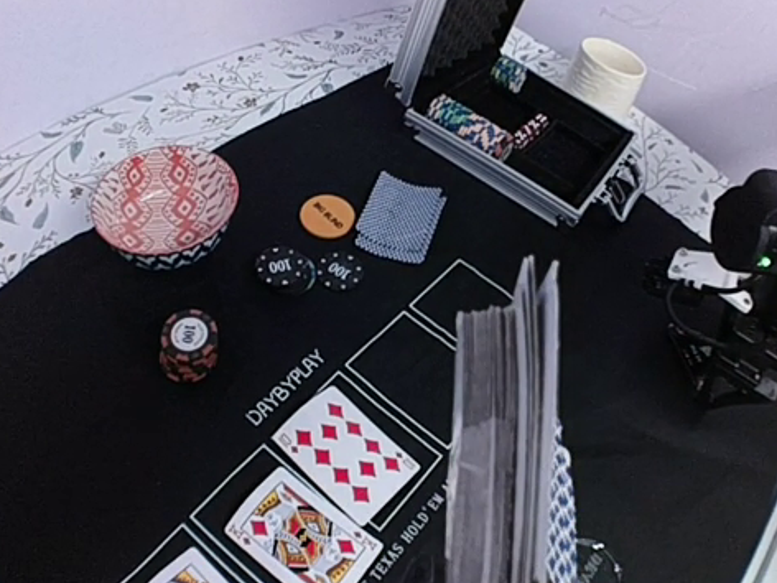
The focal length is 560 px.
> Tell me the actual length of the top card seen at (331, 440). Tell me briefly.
Maybe 86 mm.
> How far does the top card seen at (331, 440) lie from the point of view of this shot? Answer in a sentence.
It's roughly 359 mm from the lens.
